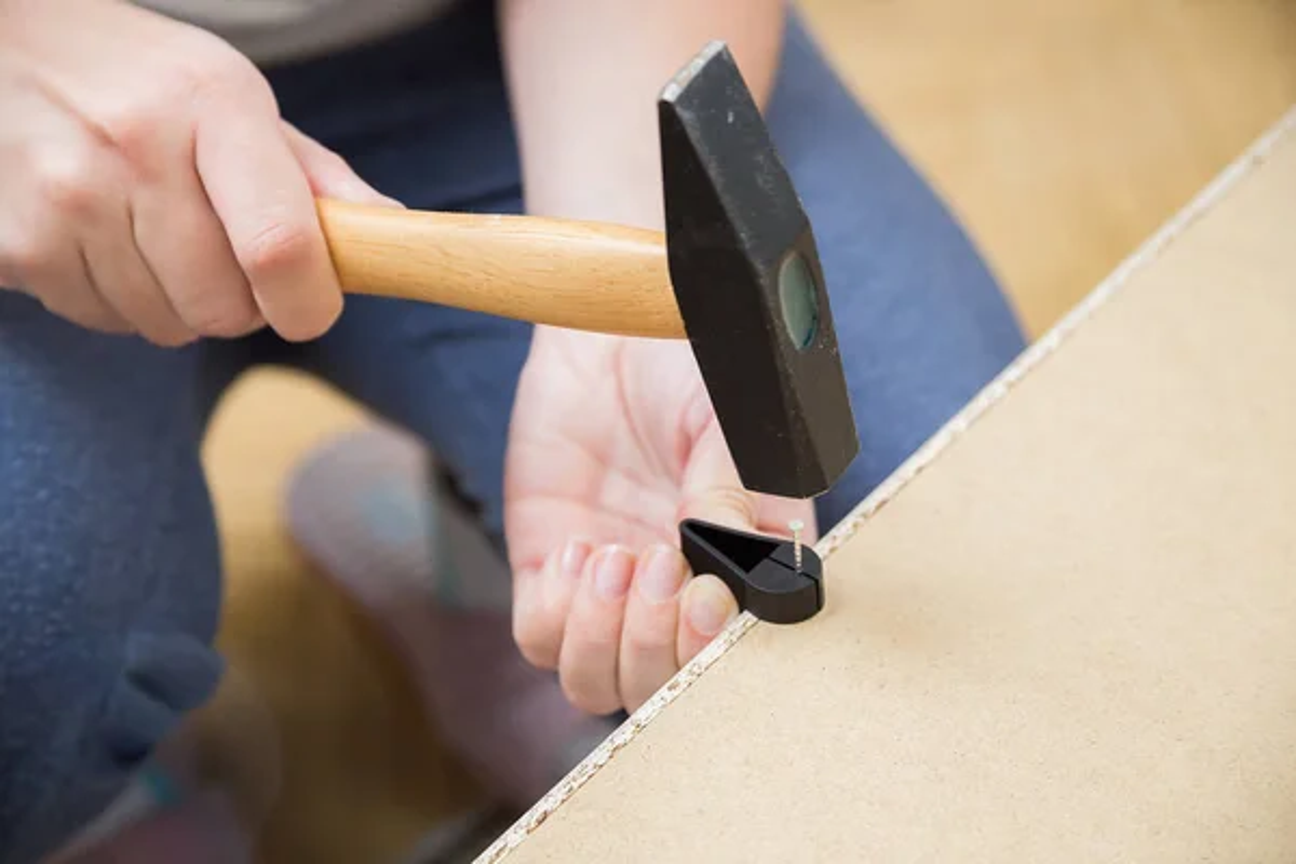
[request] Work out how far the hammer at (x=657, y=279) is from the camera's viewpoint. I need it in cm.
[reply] 49.0
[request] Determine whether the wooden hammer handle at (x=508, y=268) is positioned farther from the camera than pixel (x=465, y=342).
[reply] no
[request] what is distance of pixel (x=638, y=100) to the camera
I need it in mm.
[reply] 646
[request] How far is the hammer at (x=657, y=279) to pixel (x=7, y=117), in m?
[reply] 0.201
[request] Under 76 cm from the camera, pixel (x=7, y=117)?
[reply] yes
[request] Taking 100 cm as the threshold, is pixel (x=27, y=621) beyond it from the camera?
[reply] no
